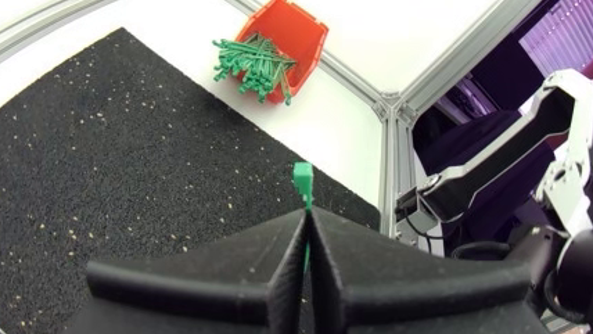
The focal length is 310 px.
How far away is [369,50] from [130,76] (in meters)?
0.60

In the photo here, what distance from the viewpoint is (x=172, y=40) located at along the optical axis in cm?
52.8

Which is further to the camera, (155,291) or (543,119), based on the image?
(543,119)

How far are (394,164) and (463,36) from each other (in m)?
0.37

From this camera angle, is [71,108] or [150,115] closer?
[71,108]

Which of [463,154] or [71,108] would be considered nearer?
[71,108]

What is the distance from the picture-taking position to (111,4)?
0.48 meters

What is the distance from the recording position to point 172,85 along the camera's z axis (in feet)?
1.50

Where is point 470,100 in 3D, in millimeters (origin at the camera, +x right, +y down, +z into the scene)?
(1087, -393, 1718)

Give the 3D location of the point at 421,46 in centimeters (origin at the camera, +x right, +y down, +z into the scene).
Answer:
(32.7, -30.8, 72.7)

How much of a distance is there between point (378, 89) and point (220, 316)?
867 millimetres

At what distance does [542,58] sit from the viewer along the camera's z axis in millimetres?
1956

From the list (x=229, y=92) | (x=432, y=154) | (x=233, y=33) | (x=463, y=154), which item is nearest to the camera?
(x=229, y=92)

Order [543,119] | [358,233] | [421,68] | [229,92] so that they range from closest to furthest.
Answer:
[358,233] → [543,119] → [229,92] → [421,68]

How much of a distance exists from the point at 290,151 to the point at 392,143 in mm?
302

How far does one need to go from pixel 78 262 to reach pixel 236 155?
0.27 metres

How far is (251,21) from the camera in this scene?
495 mm

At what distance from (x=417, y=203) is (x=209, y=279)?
0.52 meters

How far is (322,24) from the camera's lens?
2.123 feet

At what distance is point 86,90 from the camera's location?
0.36 meters

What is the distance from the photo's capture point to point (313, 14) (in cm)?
74.1

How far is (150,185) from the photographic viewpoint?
1.167ft

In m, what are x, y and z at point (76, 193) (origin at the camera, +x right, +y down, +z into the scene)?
(-0.245, 0.036, 0.290)
